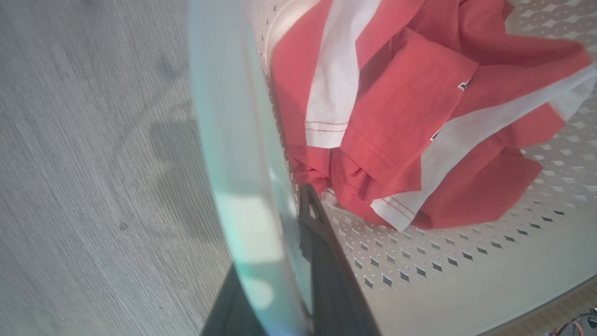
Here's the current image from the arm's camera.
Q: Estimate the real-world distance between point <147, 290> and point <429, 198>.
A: Roughly 0.375 m.
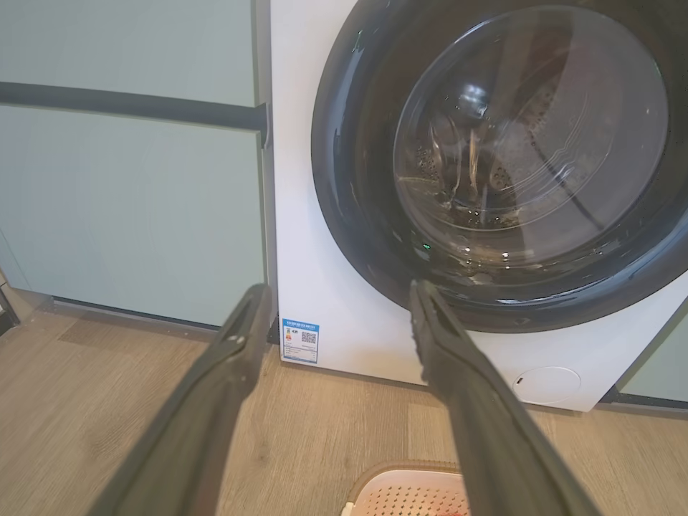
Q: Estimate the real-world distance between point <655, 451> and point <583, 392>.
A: Roughly 0.196 m.
